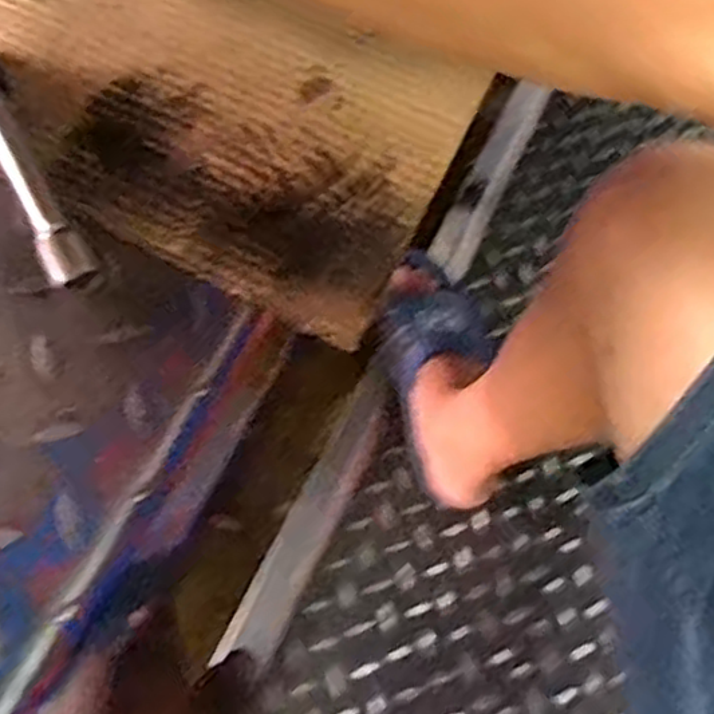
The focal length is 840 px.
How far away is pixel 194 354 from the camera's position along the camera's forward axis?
34.9 cm

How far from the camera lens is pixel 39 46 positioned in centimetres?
38.6

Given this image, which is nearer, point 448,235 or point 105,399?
point 105,399

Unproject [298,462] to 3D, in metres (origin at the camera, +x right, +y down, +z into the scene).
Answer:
(-0.081, 0.134, 1.124)

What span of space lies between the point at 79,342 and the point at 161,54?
151 mm

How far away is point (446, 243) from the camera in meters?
1.06

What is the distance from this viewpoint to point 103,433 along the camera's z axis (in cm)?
33.6

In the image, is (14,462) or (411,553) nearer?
(14,462)

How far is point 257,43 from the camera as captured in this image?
1.307ft

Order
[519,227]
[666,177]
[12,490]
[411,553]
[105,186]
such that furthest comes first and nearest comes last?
[519,227], [411,553], [666,177], [105,186], [12,490]

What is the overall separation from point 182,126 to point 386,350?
584 mm

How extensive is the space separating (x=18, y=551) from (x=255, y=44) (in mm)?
253

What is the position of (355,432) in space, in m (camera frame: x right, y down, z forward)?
(-0.005, 0.077, 0.936)

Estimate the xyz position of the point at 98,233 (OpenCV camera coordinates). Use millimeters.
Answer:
(-114, -54, 356)

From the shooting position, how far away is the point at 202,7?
1.316 ft

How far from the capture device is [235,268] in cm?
36.1

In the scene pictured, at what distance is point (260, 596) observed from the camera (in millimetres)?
885

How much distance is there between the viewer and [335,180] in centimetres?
38.0

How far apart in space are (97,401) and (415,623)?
2.087 ft

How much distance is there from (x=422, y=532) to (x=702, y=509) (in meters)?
0.49

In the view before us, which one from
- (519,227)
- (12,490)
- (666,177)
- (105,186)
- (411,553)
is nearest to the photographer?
(12,490)

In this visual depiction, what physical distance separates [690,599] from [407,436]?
48.4cm

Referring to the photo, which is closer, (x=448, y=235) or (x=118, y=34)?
(x=118, y=34)
